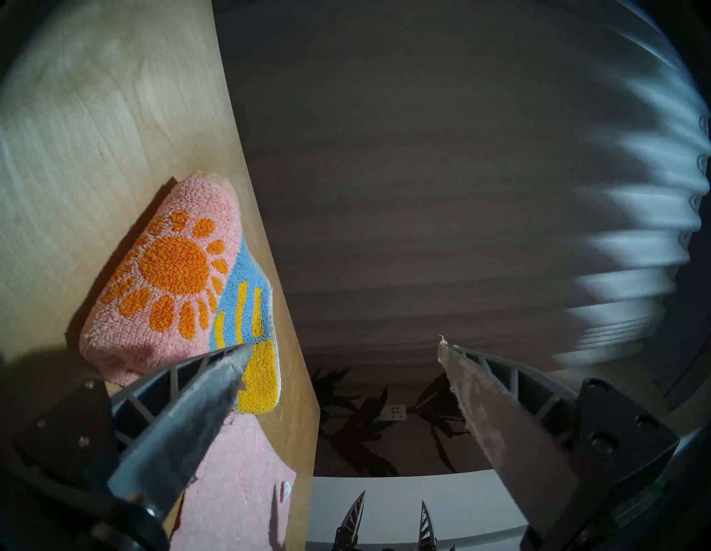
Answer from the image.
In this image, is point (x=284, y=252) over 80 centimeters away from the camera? Yes
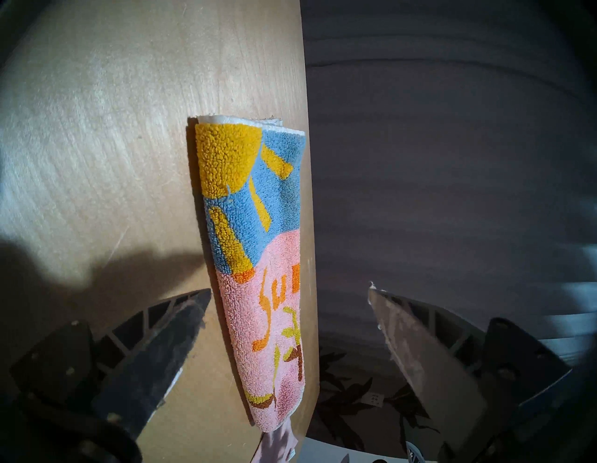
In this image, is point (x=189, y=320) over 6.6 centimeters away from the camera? Yes
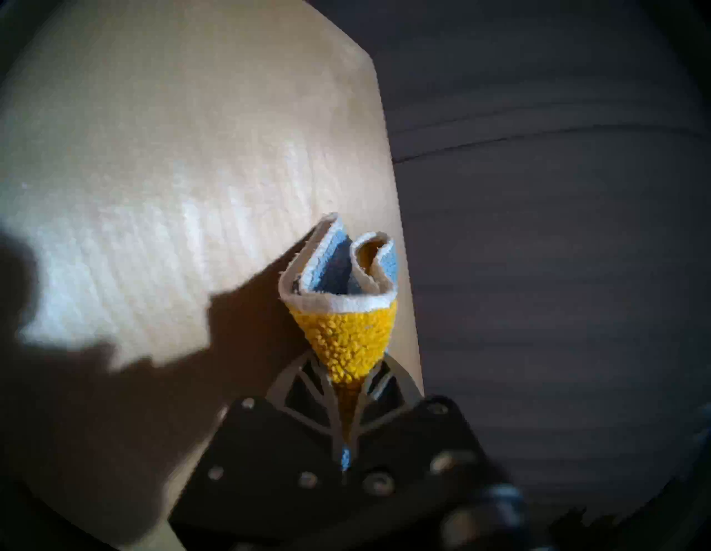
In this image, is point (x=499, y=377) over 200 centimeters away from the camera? No
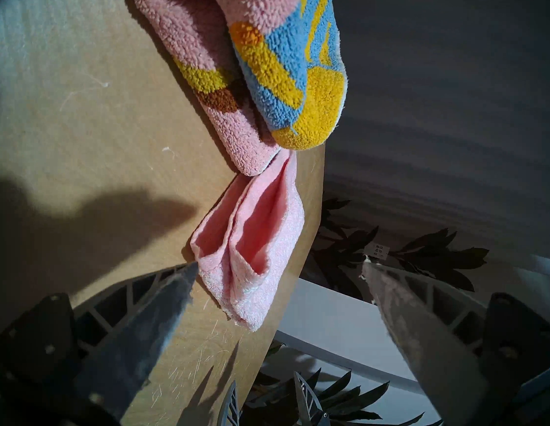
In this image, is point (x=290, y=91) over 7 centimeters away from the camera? Yes
